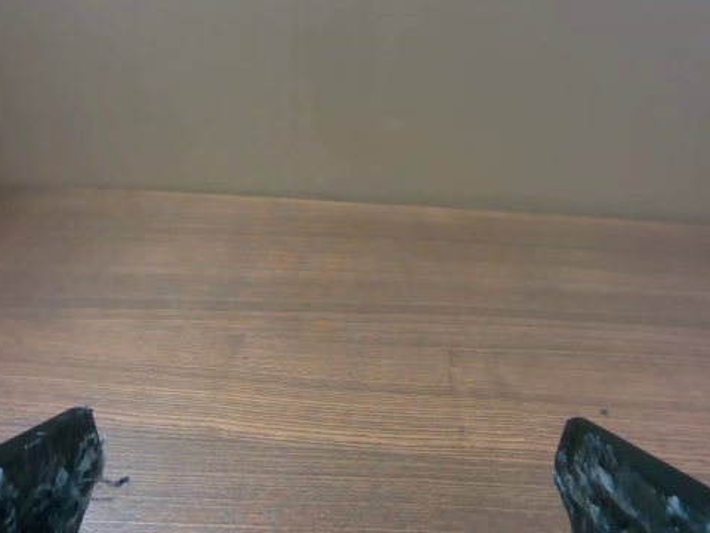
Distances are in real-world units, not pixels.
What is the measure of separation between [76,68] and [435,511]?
0.613 m

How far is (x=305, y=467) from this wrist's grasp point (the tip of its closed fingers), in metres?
0.210

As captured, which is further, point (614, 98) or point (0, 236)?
point (614, 98)

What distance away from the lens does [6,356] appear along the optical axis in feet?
1.135

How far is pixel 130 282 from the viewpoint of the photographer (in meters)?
0.441

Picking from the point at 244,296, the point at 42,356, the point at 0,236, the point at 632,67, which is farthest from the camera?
the point at 632,67

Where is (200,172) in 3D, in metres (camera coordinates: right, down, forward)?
(-0.205, -0.124, 0.626)

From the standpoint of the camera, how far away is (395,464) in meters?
0.291

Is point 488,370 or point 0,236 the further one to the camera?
point 0,236

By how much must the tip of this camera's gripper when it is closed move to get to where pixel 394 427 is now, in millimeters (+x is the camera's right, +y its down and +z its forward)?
(30, 71, 221)

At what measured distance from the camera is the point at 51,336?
14.51 inches

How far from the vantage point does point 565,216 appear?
0.627m

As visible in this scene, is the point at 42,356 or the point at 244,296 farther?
the point at 244,296

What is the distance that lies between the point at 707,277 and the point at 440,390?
0.361 meters

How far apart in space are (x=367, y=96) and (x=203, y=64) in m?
0.198

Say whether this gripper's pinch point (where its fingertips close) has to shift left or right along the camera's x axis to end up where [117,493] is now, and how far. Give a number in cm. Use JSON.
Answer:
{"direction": "left", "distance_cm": 12.8}

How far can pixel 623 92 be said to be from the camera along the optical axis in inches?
22.32

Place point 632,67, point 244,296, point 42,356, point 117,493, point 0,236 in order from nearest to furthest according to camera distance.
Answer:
point 117,493, point 42,356, point 244,296, point 0,236, point 632,67

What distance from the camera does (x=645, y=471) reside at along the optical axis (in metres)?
0.073

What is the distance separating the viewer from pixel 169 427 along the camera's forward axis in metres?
0.302

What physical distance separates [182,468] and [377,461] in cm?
11.7

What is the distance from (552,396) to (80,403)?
329 millimetres

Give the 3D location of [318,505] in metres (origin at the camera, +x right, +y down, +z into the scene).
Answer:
(-0.020, 0.133, 0.265)

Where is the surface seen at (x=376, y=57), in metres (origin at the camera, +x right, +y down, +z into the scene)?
(0.024, -0.241, 0.553)

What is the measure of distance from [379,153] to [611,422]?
0.401m

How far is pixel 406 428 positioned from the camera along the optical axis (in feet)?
1.034

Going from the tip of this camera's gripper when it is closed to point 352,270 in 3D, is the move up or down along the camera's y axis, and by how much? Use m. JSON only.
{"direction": "up", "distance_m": 0.030}
